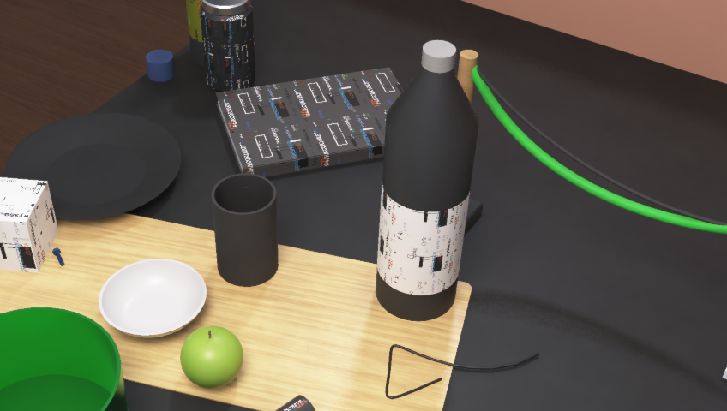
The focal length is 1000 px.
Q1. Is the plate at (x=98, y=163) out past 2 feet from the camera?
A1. Yes

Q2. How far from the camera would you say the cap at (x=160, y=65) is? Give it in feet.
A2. About 4.5 feet.

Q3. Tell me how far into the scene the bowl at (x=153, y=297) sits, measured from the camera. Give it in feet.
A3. About 3.5 feet from the camera.

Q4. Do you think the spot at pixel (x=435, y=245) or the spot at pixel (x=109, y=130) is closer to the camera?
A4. The spot at pixel (x=435, y=245) is closer to the camera.

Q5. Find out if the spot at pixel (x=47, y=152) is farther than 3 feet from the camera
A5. Yes

